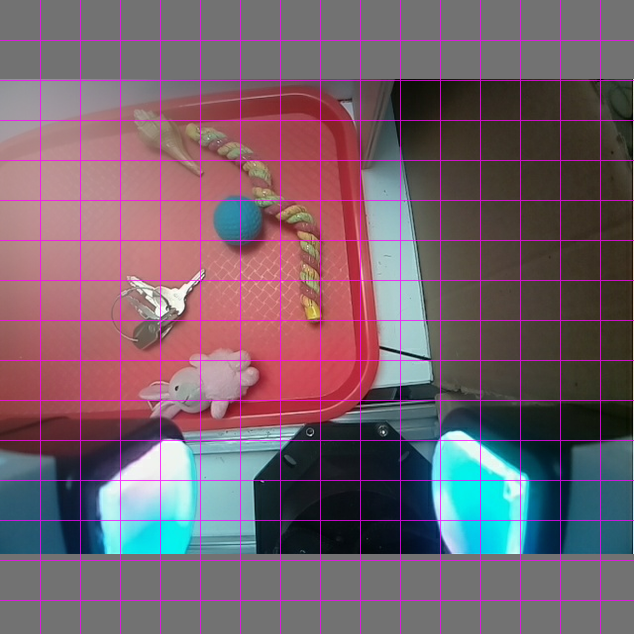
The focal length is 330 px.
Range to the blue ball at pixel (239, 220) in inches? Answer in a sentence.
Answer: The blue ball at pixel (239, 220) lies at roughly 10.5 inches from the camera.
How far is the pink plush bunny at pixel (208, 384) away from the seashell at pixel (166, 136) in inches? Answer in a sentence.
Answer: The actual distance between the pink plush bunny at pixel (208, 384) and the seashell at pixel (166, 136) is close to 9.0 inches.
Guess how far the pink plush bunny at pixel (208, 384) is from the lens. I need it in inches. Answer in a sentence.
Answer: The depth at the pink plush bunny at pixel (208, 384) is 10.5 inches.
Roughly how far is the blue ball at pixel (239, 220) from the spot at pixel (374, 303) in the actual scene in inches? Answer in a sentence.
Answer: The vector from the blue ball at pixel (239, 220) to the spot at pixel (374, 303) has a length of 5.4 inches.
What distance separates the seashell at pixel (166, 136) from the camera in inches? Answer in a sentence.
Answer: The range from the camera to the seashell at pixel (166, 136) is 11.5 inches.
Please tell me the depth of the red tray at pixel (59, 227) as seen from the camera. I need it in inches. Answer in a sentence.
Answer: The distance between the camera and the red tray at pixel (59, 227) comes out to 12.0 inches.
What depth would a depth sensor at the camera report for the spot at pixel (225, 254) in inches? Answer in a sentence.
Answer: The camera sees the spot at pixel (225, 254) at a depth of 11.7 inches.
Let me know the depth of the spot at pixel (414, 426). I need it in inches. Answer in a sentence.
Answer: Looking through the camera, the spot at pixel (414, 426) is about 11.1 inches away.
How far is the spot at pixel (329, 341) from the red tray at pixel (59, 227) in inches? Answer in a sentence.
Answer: Going straight from the spot at pixel (329, 341) to the red tray at pixel (59, 227) covers 11.2 inches.
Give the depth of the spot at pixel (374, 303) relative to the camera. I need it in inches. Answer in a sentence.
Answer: The distance between the lens and the spot at pixel (374, 303) is 11.6 inches.
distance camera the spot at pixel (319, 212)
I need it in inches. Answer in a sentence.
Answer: The depth of the spot at pixel (319, 212) is 11.7 inches.
